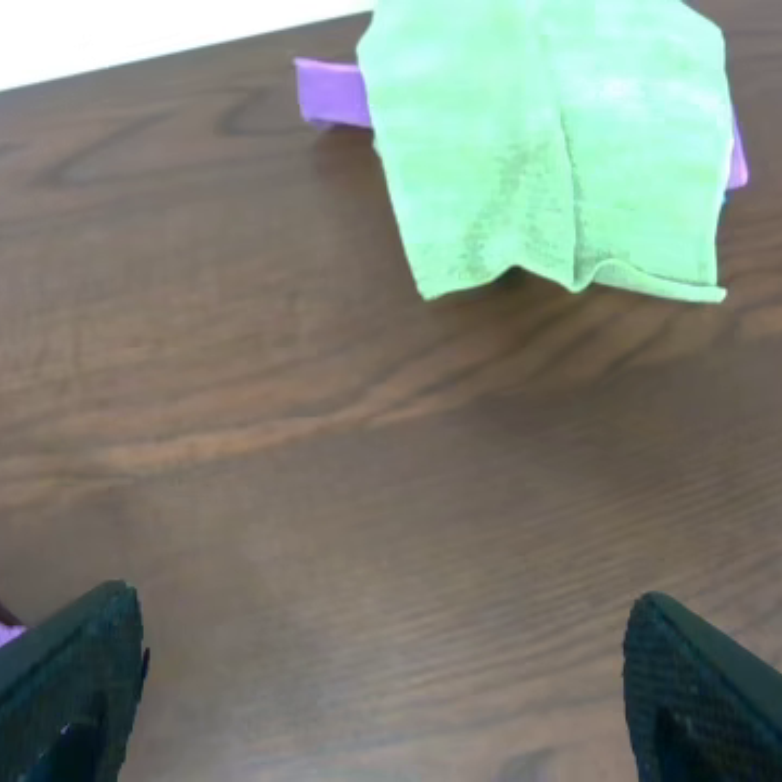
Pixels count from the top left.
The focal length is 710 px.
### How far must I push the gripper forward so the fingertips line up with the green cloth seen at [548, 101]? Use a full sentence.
The axial distance from the jaws to the green cloth seen at [548, 101] is 396 millimetres.

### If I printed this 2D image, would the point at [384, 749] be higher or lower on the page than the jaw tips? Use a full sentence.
In the 2D image, the point at [384, 749] appears lower than the jaw tips.

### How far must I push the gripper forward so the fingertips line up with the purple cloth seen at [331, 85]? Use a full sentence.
The axial distance from the jaws to the purple cloth seen at [331, 85] is 427 millimetres.

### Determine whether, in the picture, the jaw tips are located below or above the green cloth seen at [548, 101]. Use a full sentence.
The jaw tips appear below the green cloth seen at [548, 101] in the picture.

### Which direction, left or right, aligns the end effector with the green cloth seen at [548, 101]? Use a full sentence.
To reach the green cloth seen at [548, 101], the hand has to go right.

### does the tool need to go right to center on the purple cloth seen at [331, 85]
no

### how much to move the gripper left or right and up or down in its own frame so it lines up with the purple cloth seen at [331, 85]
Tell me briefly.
Go 35 millimetres left and 60 millimetres up.

